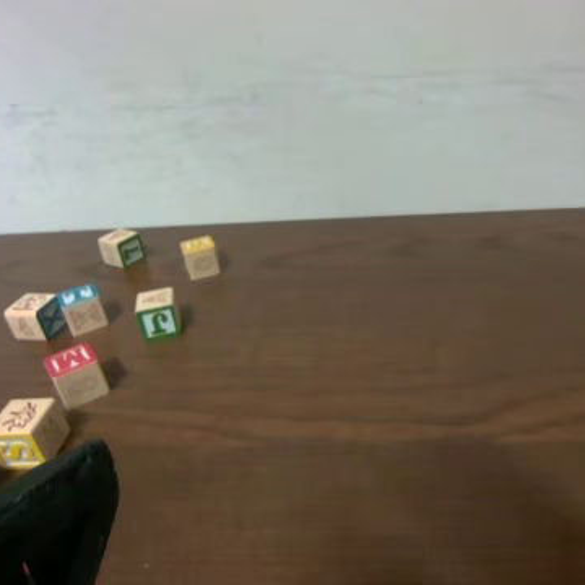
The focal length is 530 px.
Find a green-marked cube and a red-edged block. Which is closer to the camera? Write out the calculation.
Green-marked cube: at (155, 301), depth ≈ 42.3 cm
Red-edged block: at (72, 366), depth ≈ 35.6 cm
Compare the depths: 35.6 < 42.3
Closer to the camera: red-edged block
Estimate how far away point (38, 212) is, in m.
0.633
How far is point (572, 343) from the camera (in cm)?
39.0
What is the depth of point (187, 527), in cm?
27.7
